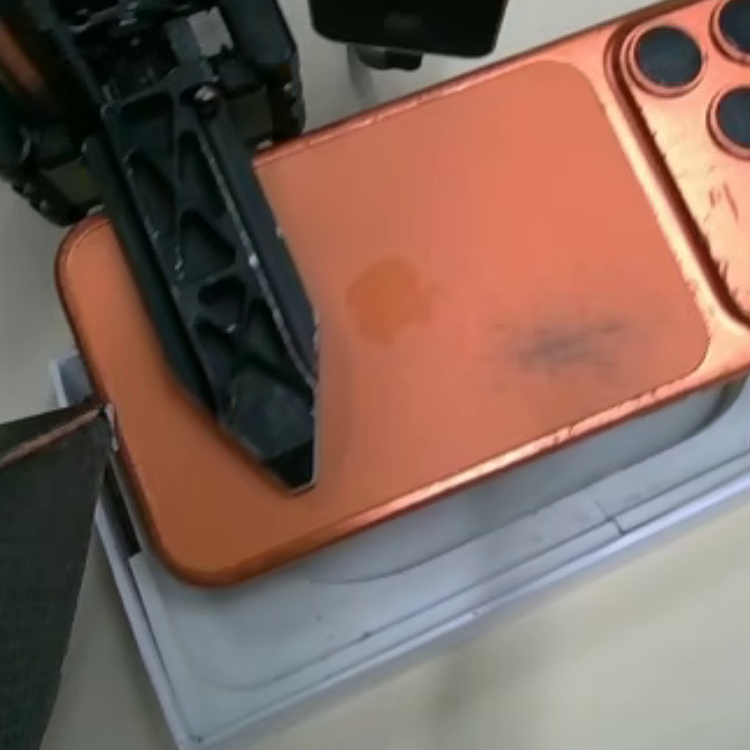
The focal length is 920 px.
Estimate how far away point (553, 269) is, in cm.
18.5
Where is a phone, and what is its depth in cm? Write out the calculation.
Pixel: (567, 238)
Endpoints: (417, 94), (555, 448)
Span in the image = sqrt((555 - 417)^2 + (448 - 94)^2) = 380 px
True span: about 7.8 cm
Depth = focal length * true span / span in the image = 920 * 7.8 / 380 = 18.9 cm
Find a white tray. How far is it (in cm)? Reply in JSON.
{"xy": [248, 653], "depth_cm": 19.4}
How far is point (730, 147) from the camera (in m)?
0.191
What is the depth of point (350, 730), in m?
0.188
